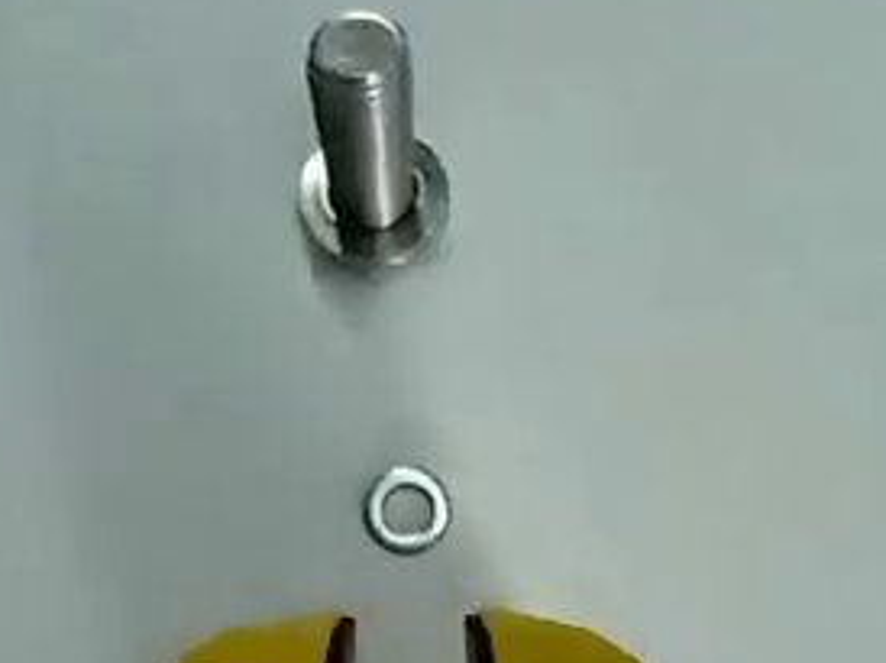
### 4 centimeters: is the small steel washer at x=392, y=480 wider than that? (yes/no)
no

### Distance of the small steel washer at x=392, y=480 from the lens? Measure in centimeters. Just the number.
15

